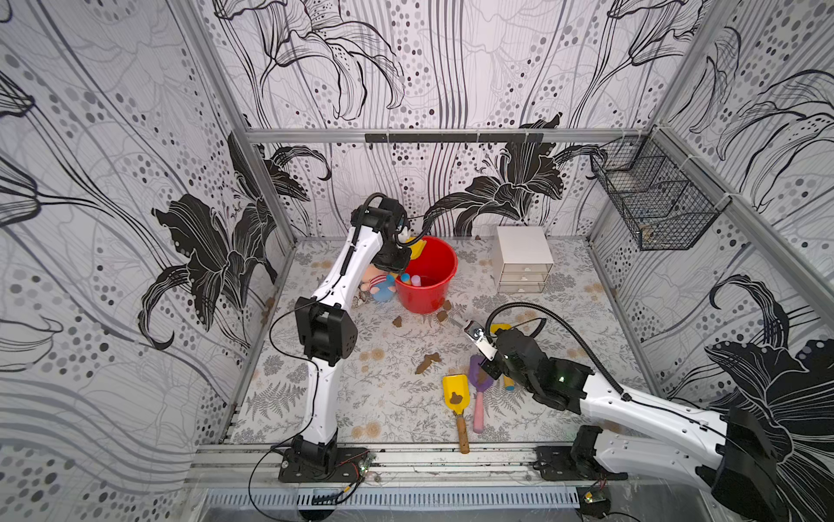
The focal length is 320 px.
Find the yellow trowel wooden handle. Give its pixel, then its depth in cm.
(456, 387), 86.3 cm
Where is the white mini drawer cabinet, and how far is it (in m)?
(523, 260), 0.972 m
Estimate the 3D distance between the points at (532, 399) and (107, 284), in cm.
94.5
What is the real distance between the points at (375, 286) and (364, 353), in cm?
21.0
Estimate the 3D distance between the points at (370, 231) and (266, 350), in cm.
58.9
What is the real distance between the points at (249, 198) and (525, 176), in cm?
89.9
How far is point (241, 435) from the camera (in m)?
0.804
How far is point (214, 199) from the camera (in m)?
0.826
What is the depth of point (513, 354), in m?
0.575
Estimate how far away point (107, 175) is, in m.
0.544
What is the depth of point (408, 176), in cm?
107.2
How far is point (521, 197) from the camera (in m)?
1.144
